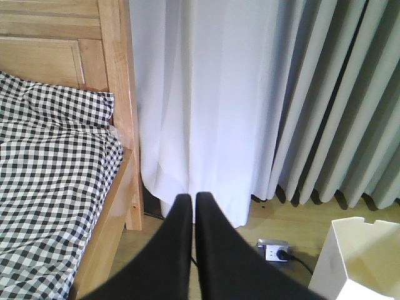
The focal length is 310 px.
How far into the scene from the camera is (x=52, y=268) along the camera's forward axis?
1.754 ft

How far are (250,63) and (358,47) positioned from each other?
13.61 inches

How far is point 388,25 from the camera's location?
3.154 feet

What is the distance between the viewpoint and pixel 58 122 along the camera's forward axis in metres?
0.84

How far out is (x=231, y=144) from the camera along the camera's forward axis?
3.455 feet

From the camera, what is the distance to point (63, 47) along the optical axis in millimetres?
832

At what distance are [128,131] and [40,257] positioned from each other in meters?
0.48

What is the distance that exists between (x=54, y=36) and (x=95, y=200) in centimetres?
44.9

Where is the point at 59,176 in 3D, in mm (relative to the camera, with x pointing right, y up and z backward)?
(-301, -90, -699)

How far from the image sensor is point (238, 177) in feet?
3.63

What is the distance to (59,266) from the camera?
0.54 metres

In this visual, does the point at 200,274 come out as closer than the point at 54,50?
Yes

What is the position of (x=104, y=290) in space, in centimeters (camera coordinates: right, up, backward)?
(-1.7, -3.0, -6.1)

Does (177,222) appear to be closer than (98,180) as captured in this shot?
Yes

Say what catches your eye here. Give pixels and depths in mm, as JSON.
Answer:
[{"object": "thick post", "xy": [120, 93], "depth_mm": 891}, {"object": "power strip", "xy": [274, 252], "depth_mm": 1154}]

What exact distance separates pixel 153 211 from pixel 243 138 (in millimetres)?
521

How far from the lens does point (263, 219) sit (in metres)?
1.31

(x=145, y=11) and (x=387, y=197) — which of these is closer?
(x=145, y=11)
